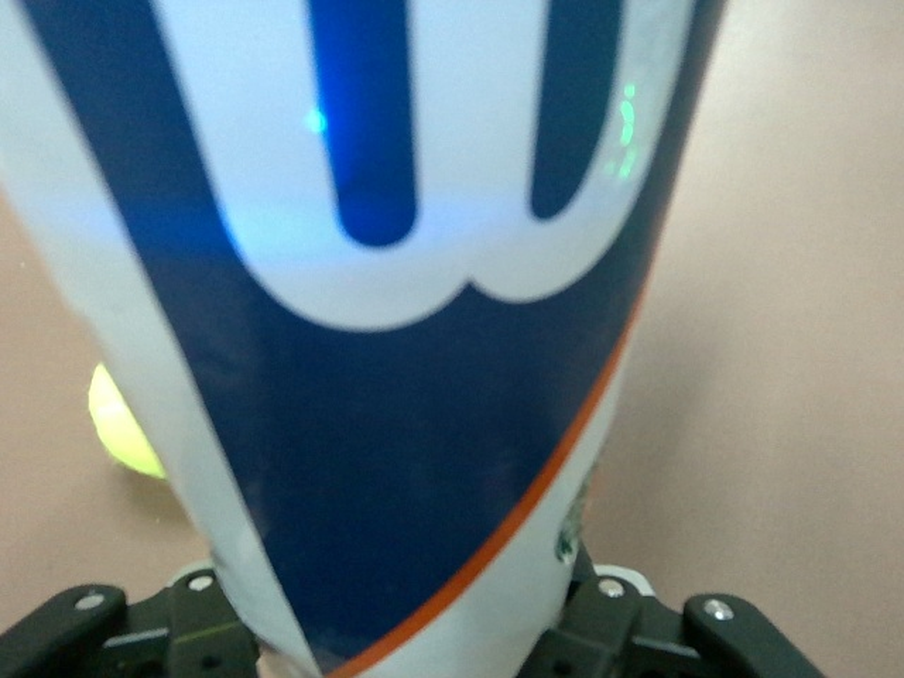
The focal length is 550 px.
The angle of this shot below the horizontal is 49 degrees.
